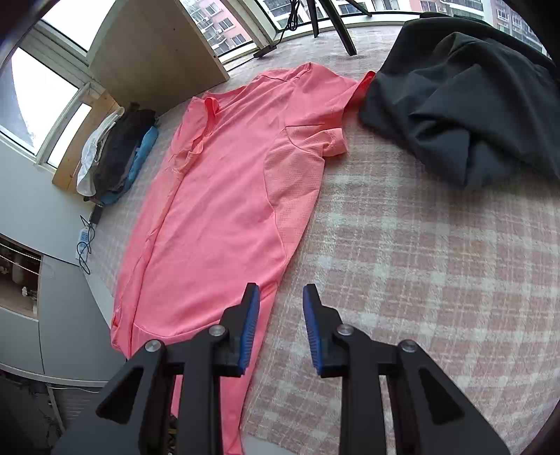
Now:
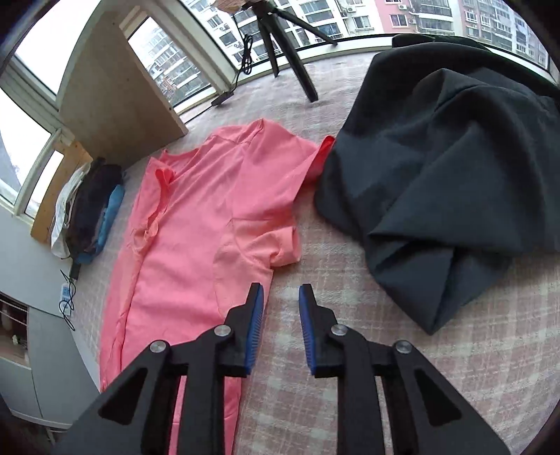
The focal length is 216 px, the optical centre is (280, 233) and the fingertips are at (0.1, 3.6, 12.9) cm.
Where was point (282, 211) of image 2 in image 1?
[333, 117]
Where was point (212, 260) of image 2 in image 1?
[264, 160]
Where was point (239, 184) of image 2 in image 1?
[290, 105]
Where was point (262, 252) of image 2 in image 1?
[316, 144]
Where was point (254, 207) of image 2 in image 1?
[308, 115]
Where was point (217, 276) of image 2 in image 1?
[268, 171]
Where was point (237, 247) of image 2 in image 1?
[291, 144]
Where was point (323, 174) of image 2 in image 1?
[366, 96]
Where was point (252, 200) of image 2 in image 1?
[304, 114]
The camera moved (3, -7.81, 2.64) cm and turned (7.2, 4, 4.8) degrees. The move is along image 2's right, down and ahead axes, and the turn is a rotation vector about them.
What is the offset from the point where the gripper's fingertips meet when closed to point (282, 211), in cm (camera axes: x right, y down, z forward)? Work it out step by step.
Match in image 1: (333, 117)
Lens distortion: too large to triangulate
Depth by eye ≈ 18.3 cm
Right of the camera = (x − centre x) × depth ÷ focal length = (282 − 280) × 18.3 ÷ 216 = 0.2 cm
Down from the camera = (y − centre y) × depth ÷ focal length = (211 − 233) × 18.3 ÷ 216 = -1.9 cm
From the fingertips = (right, down, depth) − fingertips = (0.2, -1.9, 18.3) − (0.1, 3.6, 12.9) = (0.1, -5.5, 5.4) cm
Between the fingers? no
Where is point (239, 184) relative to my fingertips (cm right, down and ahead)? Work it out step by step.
Match in image 1: (290, 105)
Lens distortion: too large to triangulate
Depth by eye ≈ 23.7 cm
Right of the camera ≈ -4.7 cm
Down from the camera ≈ -5.6 cm
From the fingertips = (right, down, depth) − fingertips = (-4.7, -5.6, 23.7) − (0.1, 3.6, 12.9) = (-4.8, -9.2, 10.8) cm
Between the fingers? no
